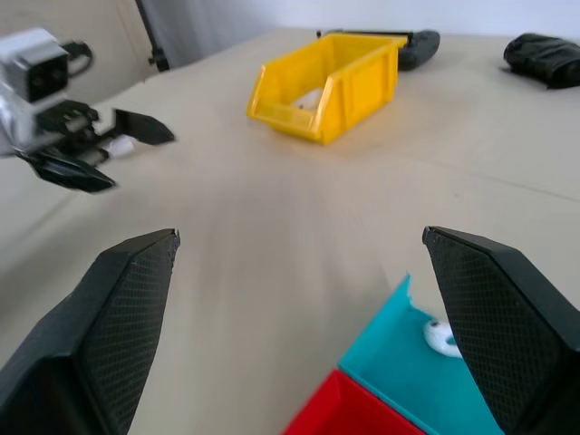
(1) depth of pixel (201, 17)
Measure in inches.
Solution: Maybe 42.3 in.
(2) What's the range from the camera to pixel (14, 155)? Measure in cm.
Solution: Somewhere near 30.5 cm.
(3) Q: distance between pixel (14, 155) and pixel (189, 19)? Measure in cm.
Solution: About 99.4 cm.
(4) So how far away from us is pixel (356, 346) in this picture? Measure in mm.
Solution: Pixel (356, 346) sits about 186 mm away.
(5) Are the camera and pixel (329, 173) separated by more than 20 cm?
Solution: Yes
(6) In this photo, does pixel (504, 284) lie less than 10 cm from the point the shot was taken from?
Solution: Yes
